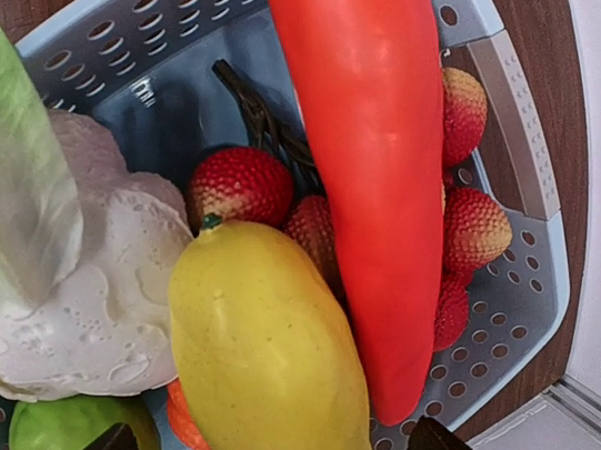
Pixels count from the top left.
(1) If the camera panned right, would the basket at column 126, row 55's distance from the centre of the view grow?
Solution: yes
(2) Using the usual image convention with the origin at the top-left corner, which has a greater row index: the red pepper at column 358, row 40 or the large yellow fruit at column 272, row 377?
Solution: the large yellow fruit
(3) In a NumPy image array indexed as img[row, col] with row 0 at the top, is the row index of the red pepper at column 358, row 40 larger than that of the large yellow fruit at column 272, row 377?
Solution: no
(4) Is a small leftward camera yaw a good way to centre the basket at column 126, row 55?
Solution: yes
